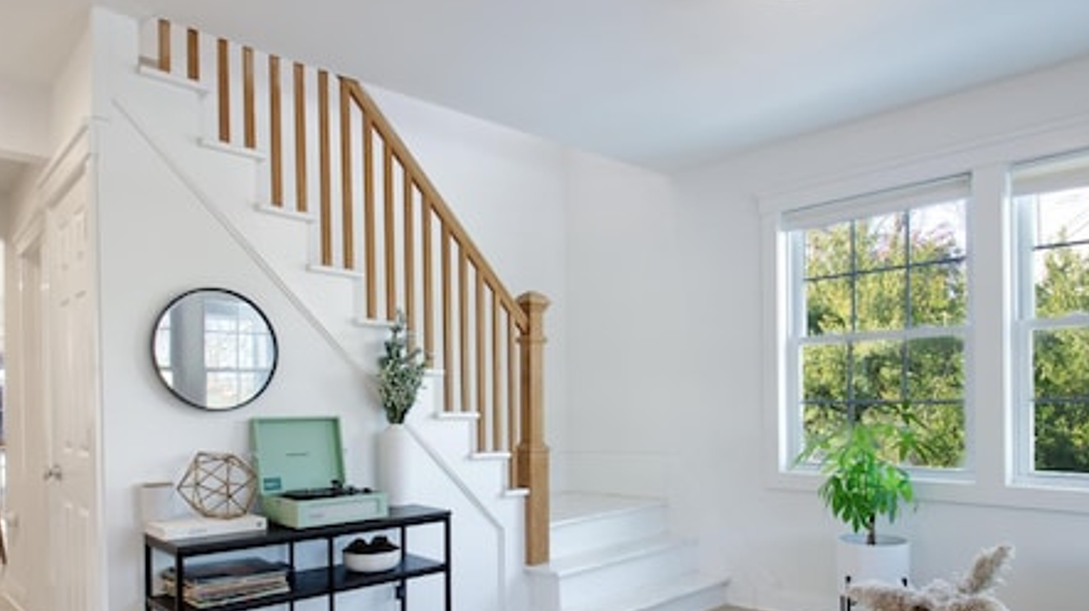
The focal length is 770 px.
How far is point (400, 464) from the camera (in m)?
3.27
